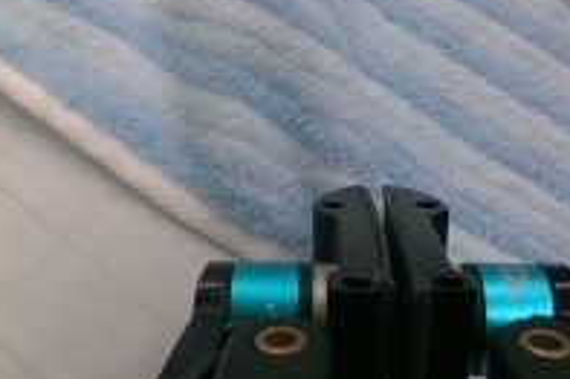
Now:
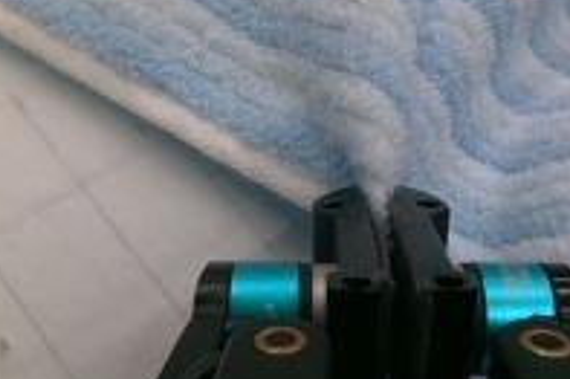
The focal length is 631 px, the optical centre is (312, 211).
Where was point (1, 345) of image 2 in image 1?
out of view
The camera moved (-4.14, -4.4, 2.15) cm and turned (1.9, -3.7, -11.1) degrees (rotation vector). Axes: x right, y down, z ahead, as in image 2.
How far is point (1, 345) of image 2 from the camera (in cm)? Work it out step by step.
In image 1: out of view, so can't triangulate
Estimated depth ~ 9.8 cm
